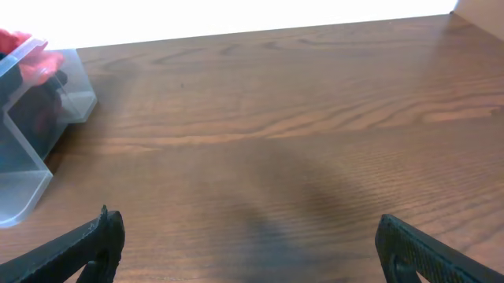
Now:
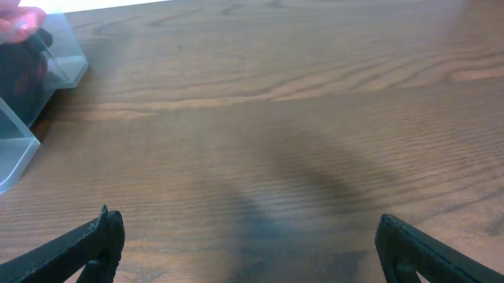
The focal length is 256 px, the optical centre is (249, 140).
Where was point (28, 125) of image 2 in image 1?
[43, 158]
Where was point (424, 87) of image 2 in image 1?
[400, 127]
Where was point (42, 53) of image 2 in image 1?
[57, 90]
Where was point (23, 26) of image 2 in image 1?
[45, 71]
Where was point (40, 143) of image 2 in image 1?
[53, 175]
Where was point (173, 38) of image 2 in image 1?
[176, 76]
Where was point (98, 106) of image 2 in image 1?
[106, 140]
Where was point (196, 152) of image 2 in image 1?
[197, 185]
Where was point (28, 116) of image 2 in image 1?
[43, 150]
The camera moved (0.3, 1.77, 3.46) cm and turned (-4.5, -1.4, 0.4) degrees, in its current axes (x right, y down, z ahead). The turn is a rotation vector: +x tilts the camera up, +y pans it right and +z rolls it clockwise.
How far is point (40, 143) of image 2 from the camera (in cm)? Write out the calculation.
In image 1: (53, 175)
Lens distortion: small
Corrected for the turn = (53, 175) rotated by (4.5, 1.4, -0.4) degrees = (64, 156)
Disparity in x = 64 − 40 = 24 px
Pixels from centre = 64 − 249 = -185 px
Depth = (focal length × move right − pixels from centre × move ahead) / disparity = (256 × 0.3 − (-185) × 3.46) / 24 = (76.8 − (-640.1)) / 24 = 716.9 / 24 = 29.9 cm
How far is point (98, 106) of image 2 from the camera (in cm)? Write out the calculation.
In image 1: (106, 140)
Lens distortion: small
Corrected for the turn = (106, 140) rotated by (4.5, 1.4, -0.4) degrees = (114, 121)
Disparity in x = 114 − 98 = 16 px
Pixels from centre = 114 − 249 = -135 px
Depth = (focal length × move right − pixels from centre × move ahead) / disparity = (256 × 0.3 − (-135) × 3.46) / 16 = (76.8 − (-467.1)) / 16 = 543.9 / 16 = 34.0 cm
